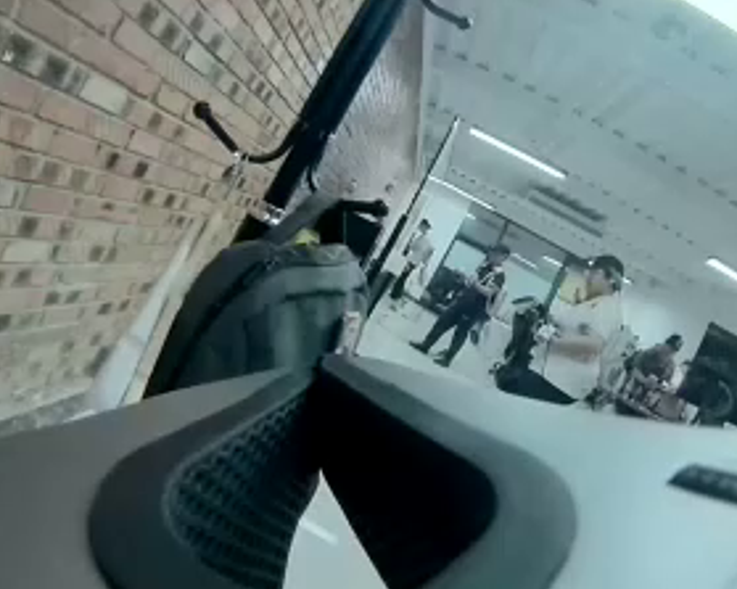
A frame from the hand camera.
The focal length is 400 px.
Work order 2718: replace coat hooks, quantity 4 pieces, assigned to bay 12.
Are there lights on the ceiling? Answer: Yes, there are
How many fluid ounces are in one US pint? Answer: 16 fluid ounces
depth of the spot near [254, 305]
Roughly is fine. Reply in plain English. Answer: The camera is 35 centimeters from the spot near [254, 305].
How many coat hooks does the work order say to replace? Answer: The work order says to replace 4 pieces.
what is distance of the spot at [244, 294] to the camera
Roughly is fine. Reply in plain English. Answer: Roughly 34 centimeters from the viewpoint.
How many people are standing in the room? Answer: Three
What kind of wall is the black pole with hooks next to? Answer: A brick wall
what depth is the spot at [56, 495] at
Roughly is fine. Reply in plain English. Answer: Maybe 5 centimeters.
